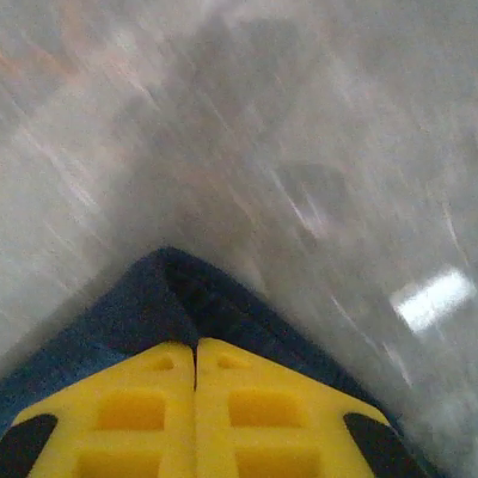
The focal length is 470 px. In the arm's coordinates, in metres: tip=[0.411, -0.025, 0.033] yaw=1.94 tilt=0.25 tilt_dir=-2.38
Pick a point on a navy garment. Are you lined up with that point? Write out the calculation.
Navy garment: pixel (171, 298)
Going straight down, the gripper lands at: (204, 335)
Gap right in the image: about -0.007 m
Gap up in the image: about 0.009 m
Image right, in the arm's axes = (cos(yaw), sin(yaw)) = (cos(1.94), sin(1.94)) = (-0.361, 0.933)
Image up, in the arm's axes = (-sin(yaw), cos(yaw)) = (-0.933, -0.361)
Move = gap right * image right + gap up * image up = -0.007 * (-0.361, 0.933) + 0.009 * (-0.933, -0.361) = (-0.006, -0.010) m
Goal = tip + move = (0.411, -0.025) + (-0.006, -0.010) = (0.405, -0.035) m
Distance to move = sqrt((-0.006)^2 + (-0.010)^2) = 0.012 m
Lined up (within 0.02 m)? 0.012 < 0.02, so yes
